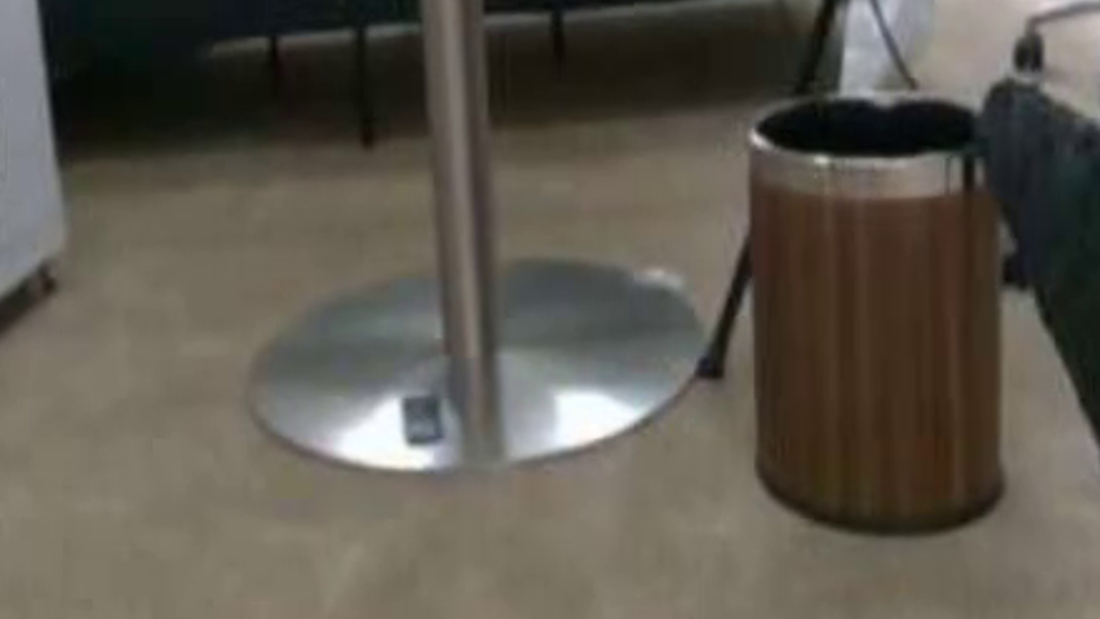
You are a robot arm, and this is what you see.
- Tell me if the brown wood-look bin is wider than 10 centimeters.
- yes
- How far is the brown wood-look bin from me, looking through this camera? (Unit: cm)
- 103.1 centimeters
